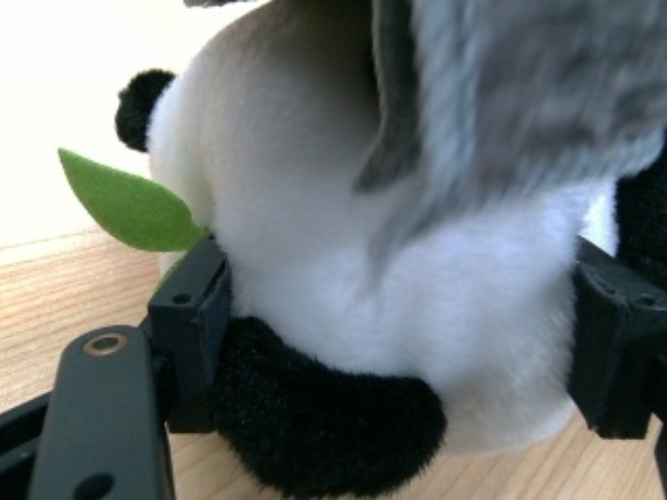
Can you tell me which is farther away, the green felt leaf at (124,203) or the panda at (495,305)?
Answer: green felt leaf
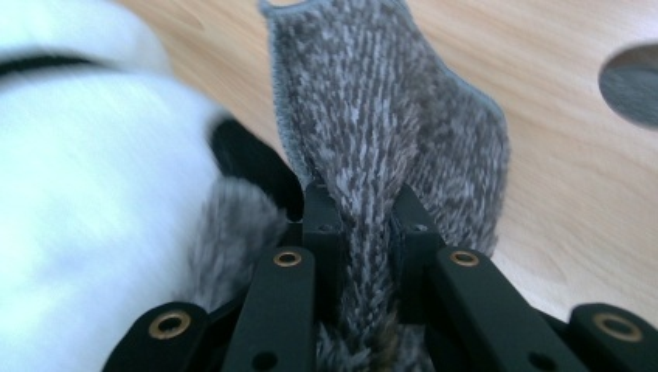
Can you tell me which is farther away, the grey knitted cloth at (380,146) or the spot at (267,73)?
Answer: spot at (267,73)
